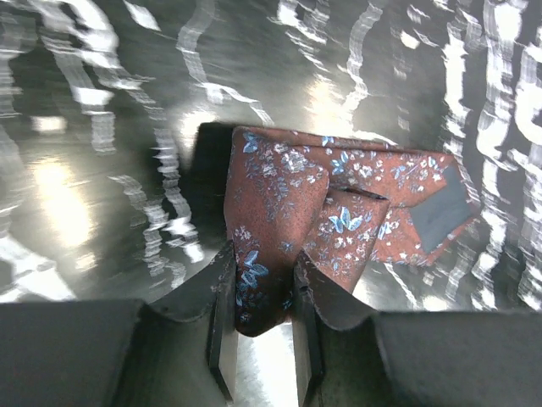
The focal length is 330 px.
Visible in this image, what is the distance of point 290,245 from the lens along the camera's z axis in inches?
4.33

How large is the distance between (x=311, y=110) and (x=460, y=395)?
0.164m

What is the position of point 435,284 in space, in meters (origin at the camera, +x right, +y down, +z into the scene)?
(0.126, 0.060, 0.253)

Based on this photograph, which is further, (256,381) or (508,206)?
(508,206)

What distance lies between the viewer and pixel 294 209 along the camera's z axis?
10.8 cm

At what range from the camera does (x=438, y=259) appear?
0.809 feet

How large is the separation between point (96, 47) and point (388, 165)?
0.155 meters

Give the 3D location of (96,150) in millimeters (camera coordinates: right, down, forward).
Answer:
(-78, -25, 146)

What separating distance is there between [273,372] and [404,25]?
0.745ft

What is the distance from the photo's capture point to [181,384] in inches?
2.21

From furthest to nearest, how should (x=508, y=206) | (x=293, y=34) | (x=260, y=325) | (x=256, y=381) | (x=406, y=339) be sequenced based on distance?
(x=508, y=206) → (x=256, y=381) → (x=293, y=34) → (x=260, y=325) → (x=406, y=339)

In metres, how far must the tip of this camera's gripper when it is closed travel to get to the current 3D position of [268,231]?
0.043

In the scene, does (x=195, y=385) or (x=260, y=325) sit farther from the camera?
(x=260, y=325)

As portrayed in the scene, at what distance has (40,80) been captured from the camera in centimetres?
13.2

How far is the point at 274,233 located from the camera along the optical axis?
10.7cm

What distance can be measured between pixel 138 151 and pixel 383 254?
0.518 ft

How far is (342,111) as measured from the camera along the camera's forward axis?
7.26 inches

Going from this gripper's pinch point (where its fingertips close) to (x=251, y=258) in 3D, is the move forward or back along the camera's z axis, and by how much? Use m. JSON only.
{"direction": "back", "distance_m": 0.040}

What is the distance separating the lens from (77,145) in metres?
0.143

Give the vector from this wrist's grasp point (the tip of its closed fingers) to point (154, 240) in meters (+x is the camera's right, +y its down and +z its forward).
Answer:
(-0.057, -0.002, 0.017)

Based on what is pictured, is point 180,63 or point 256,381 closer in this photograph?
point 180,63

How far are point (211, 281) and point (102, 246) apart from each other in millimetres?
89

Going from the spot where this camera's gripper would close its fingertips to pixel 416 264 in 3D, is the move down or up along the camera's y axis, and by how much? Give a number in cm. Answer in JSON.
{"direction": "down", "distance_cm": 2.1}

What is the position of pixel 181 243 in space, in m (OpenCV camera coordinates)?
(-0.047, 0.019, 0.171)

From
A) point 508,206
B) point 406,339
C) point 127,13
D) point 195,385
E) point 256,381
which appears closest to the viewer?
point 406,339

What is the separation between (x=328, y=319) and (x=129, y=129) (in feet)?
0.412

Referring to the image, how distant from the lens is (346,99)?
183 mm
